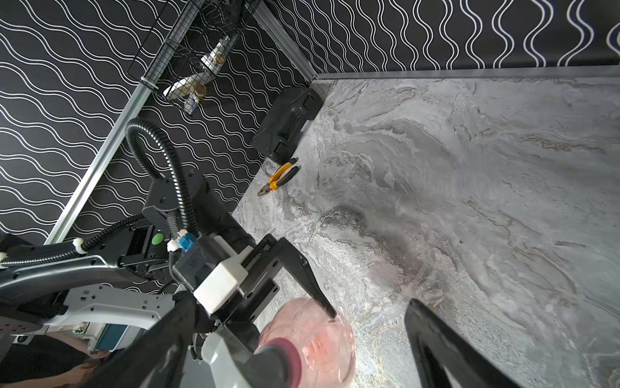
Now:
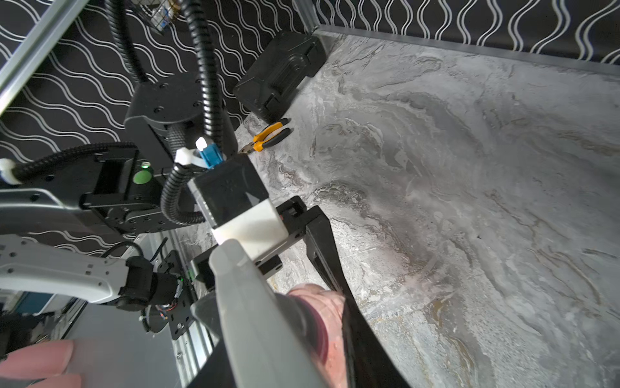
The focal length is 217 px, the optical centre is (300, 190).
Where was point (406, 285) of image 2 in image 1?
[402, 293]
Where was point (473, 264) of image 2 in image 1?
[458, 268]
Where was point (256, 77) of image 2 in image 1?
[267, 128]
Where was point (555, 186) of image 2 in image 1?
[523, 185]
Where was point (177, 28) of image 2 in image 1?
[203, 106]
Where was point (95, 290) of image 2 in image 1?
[149, 321]
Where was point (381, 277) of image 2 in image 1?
[380, 289]
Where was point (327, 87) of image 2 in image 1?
[325, 127]
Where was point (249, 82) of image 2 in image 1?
[262, 133]
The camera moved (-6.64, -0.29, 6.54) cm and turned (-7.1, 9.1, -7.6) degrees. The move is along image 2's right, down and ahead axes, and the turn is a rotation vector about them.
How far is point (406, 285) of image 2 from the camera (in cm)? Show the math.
Match in image 1: (402, 293)
Lens distortion: small, but non-square pixels can throw off triangulation
Depth by eye ≈ 30.8 cm
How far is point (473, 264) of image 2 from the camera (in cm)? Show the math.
Match in image 1: (458, 268)
Lens distortion: small
Without the rotation = (458, 268) rotated by (7.1, -9.1, 7.6) degrees = (398, 249)
Disparity in x = 398 - 473 = -75 px
Pixels from centre = 398 - 300 = 98 px
Depth = (focal length × move right - pixels from centre × move ahead) / disparity = (217 × (-6.64) - 98 × 6.54) / (-75) = (-1440.88 - 640.92) / (-75) = -2081.8 / (-75) = 27.8 cm
